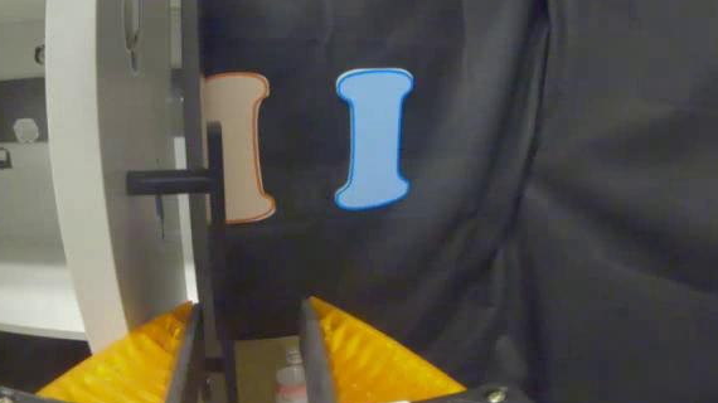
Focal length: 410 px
Guess how far the point at <476, 319> is from the lens.
1) 93.9 centimetres
2) 51.7 centimetres
3) 15.7 centimetres
4) 28.5 centimetres
=> 1
camera to the point at <297, 105> distance pls
1) 56.1 centimetres
2) 111.6 centimetres
=> 1
For this photo, is the point at <554, 69> or the point at <355, 370> closer to the camera?
1) the point at <355, 370>
2) the point at <554, 69>
=> 1
Give the 3D distance separating the point at <476, 319> and the point at <297, 105>.
1) 113.5 centimetres
2) 72.9 centimetres
3) 46.9 centimetres
=> 2
the point at <533, 125> or the point at <557, 290> nearer to camera
1) the point at <557, 290>
2) the point at <533, 125>
=> 2
